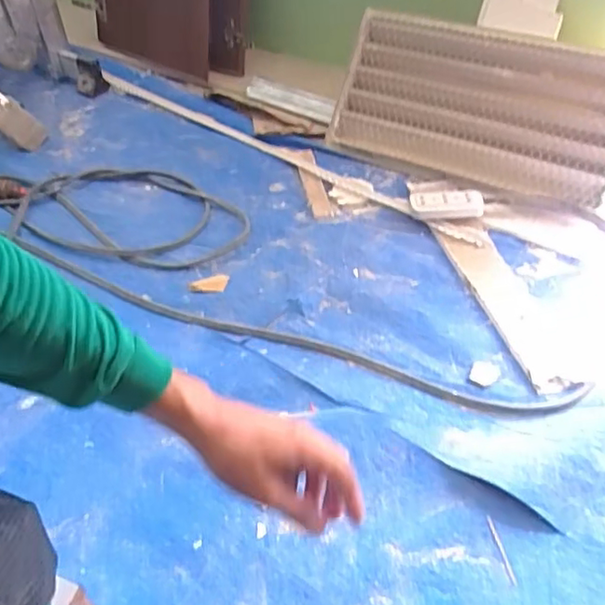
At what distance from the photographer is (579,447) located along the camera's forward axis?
0.773m

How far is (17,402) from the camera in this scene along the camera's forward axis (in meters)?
0.839

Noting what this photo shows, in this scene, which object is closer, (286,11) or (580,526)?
(580,526)

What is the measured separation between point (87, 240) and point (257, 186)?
32.6 centimetres

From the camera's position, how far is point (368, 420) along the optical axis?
808mm

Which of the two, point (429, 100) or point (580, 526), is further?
point (429, 100)

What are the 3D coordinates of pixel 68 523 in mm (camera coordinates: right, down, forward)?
(-278, 259, 737)

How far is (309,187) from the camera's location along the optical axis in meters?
1.079

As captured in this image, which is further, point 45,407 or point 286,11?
point 286,11

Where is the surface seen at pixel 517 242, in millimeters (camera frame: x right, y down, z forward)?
(350, -101, 1009)

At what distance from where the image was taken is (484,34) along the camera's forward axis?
101.2cm

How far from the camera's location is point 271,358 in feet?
2.884

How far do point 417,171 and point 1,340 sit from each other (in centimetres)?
84.7

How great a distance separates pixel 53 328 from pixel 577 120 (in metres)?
0.887

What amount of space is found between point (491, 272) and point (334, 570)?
1.641 ft

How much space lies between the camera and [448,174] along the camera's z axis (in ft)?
3.548

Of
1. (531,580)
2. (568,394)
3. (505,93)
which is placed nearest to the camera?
(531,580)

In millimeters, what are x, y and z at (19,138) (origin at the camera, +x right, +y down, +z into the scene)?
(-590, -341, 1197)

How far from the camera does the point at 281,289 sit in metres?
0.953

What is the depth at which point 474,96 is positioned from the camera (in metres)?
1.032

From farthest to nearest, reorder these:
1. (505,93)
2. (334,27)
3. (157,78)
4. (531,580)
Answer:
(334,27) → (157,78) → (505,93) → (531,580)

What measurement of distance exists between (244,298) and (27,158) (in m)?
0.610

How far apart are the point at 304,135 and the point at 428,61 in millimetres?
271
